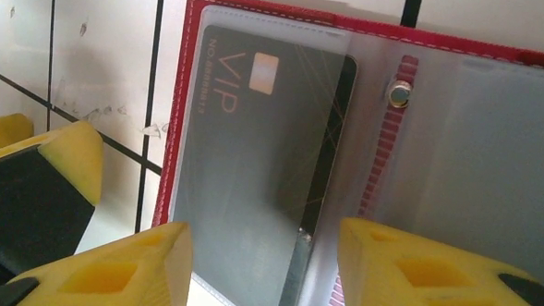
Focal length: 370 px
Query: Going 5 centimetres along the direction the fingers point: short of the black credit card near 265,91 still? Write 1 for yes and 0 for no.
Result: 0
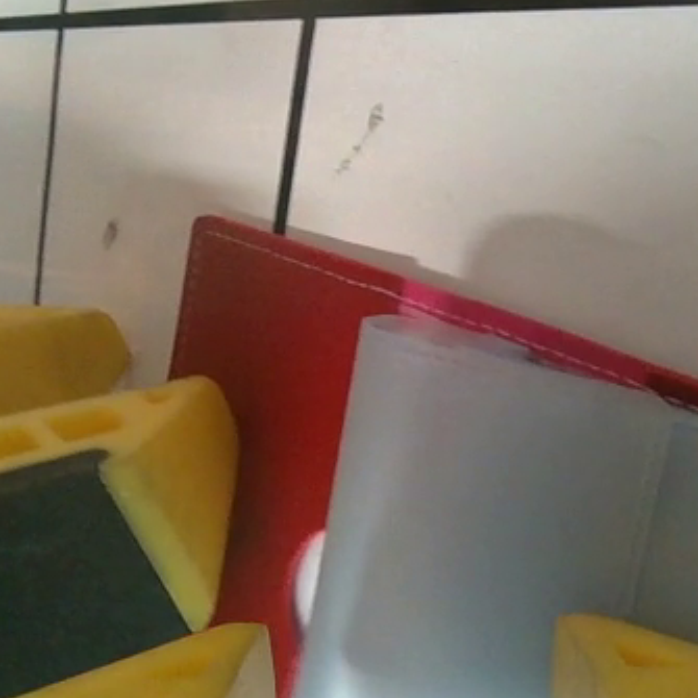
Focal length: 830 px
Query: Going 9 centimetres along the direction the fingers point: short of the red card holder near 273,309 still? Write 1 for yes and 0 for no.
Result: 0
